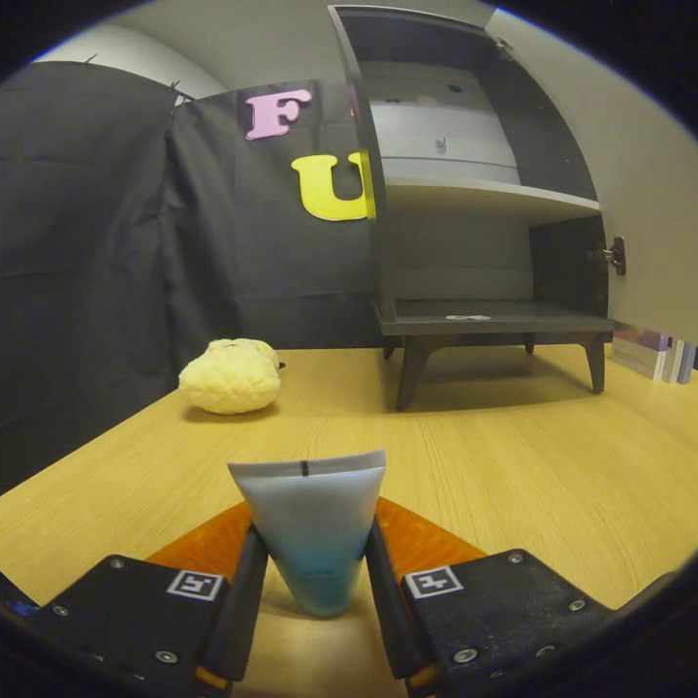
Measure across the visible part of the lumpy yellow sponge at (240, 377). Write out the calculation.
True span ≈ 12.9 cm
Edges: (179, 377), (280, 377)
Span in pixels = 280 - 179 = 101 px
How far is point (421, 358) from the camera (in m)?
0.364
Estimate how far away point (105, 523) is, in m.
0.168
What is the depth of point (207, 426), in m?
0.364
